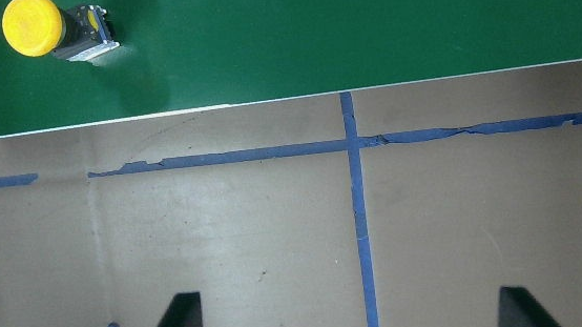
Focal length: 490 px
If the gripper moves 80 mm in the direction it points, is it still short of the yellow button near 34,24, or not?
Yes.
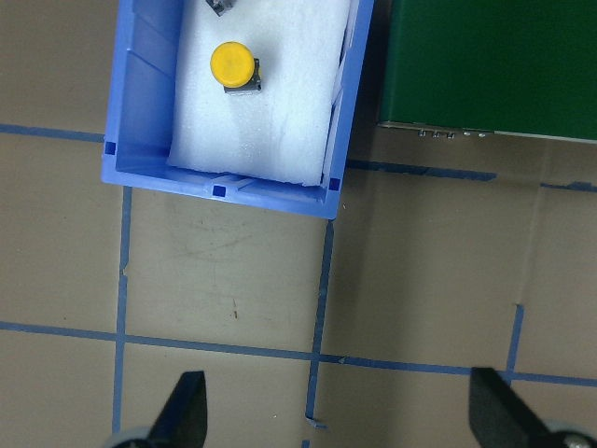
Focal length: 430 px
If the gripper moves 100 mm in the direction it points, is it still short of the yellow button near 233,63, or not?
Yes.
